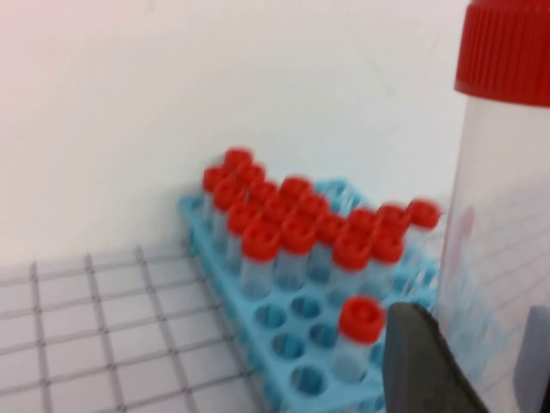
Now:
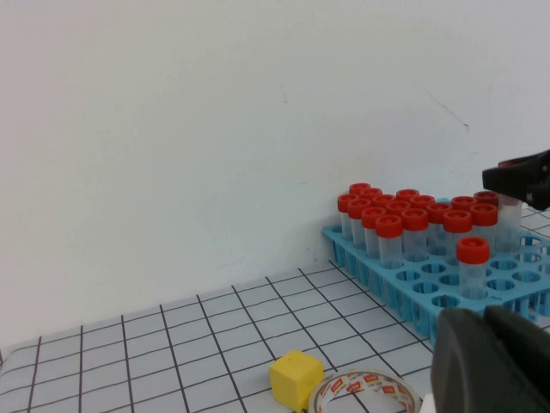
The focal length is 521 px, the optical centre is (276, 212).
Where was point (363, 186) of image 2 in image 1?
[244, 156]
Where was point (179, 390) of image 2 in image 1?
out of view
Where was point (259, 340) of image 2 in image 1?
[37, 384]
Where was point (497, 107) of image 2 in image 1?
[432, 80]
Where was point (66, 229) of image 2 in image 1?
out of view
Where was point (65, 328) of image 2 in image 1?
out of view
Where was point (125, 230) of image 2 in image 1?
out of view
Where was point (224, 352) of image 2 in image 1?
out of view
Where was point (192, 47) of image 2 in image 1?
out of view
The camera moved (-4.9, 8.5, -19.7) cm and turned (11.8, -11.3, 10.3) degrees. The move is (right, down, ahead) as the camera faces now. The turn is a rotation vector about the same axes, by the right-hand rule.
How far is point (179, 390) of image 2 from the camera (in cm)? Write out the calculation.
Match in image 1: out of view, so can't triangulate
Depth ≈ 50.4 cm
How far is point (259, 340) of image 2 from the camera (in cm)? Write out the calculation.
Match in image 1: (37, 384)
Lens distortion: small
With the camera's turn undone = (37, 384) rotated by (-11.8, 11.3, -10.3) degrees = (180, 531)
Shift in y = 531 - 340 = 191 px
Pixels from centre = 531 - 212 = 319 px
Depth = (focal length * move down - pixels from centre * move ahead) / shift = (521 * 8.5 - 319 * (-19.7)) / 191 = (4428.5 - (-6284.3)) / 191 = 10712.8 / 191 = 56.1 cm
